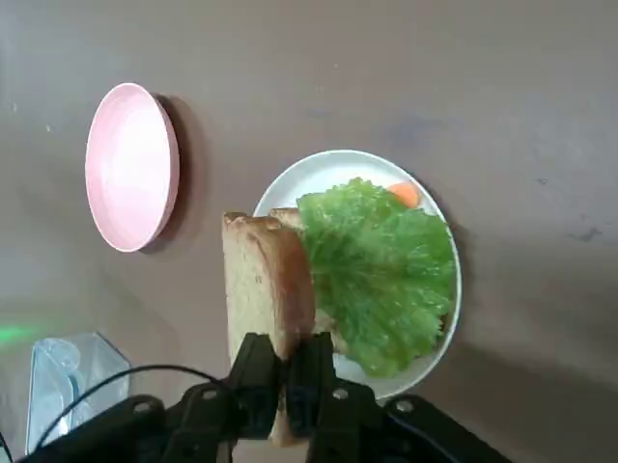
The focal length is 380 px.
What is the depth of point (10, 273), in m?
0.806
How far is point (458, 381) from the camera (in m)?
0.246
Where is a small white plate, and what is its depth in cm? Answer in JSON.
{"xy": [326, 169], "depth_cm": 28.9}
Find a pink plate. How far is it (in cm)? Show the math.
Position in the image: (131, 151)
Opposite edges: (132, 83), (132, 251)
Apparent size = 251 - 83 = 168 px
Physical size: about 19.4 cm
Distance from the camera = focal length * physical size / apparent size = 380 * 19.4 / 168 = 43.9 cm
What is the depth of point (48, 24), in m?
0.616
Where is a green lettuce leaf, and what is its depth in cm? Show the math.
Position in the image: (380, 255)
Opposite edges: (361, 180), (406, 368)
Apparent size = sqrt((406 - 361)^2 + (368 - 180)^2) = 193 px
Physical size: about 12.2 cm
Distance from the camera = focal length * physical size / apparent size = 380 * 12.2 / 193 = 24.0 cm
